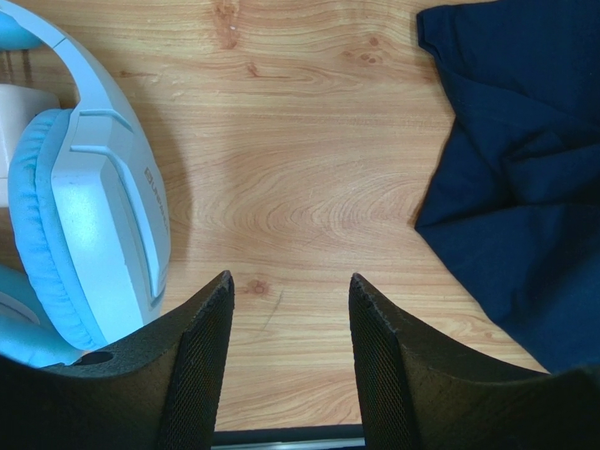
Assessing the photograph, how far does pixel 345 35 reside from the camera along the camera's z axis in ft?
0.83

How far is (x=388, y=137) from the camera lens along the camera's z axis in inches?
10.68

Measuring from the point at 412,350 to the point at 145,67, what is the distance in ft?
0.75

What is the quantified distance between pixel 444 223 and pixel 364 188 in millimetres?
64

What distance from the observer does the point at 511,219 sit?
0.29 m

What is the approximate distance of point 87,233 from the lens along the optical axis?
16.6 centimetres

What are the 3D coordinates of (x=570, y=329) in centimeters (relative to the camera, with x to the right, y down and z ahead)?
(19.7, 7.6, 29.5)

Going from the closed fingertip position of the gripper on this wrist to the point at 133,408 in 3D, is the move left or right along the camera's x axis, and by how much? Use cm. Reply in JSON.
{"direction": "left", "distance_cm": 1.9}

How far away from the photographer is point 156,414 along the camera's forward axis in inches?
2.52

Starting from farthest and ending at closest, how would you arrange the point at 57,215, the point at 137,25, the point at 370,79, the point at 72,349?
the point at 370,79, the point at 137,25, the point at 72,349, the point at 57,215

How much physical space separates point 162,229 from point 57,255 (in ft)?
0.17

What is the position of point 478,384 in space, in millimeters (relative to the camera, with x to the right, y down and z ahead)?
(20, 18, 45)

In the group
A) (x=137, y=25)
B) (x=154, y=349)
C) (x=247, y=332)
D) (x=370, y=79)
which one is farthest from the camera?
(x=247, y=332)

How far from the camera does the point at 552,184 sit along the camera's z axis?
28.8 centimetres

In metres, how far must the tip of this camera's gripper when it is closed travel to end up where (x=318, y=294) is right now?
0.14

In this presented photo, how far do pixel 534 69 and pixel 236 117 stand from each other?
0.662 ft

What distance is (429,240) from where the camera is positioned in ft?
0.95

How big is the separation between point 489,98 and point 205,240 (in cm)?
21.1

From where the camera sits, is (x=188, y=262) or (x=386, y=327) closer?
(x=386, y=327)

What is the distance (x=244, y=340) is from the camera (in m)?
0.29

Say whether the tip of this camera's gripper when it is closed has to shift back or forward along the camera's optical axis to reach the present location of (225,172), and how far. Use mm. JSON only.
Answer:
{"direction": "forward", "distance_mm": 111}

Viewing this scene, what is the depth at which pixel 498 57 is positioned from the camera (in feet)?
0.88

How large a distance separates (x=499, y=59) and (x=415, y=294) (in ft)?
0.56

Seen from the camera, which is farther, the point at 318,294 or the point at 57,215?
the point at 318,294

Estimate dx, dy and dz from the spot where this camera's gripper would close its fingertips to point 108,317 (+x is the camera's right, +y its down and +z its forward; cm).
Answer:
(-8.6, 2.3, 3.7)

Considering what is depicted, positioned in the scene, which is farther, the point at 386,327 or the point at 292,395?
the point at 292,395

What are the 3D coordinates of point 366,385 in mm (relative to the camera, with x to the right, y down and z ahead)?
(18, 44, 111)
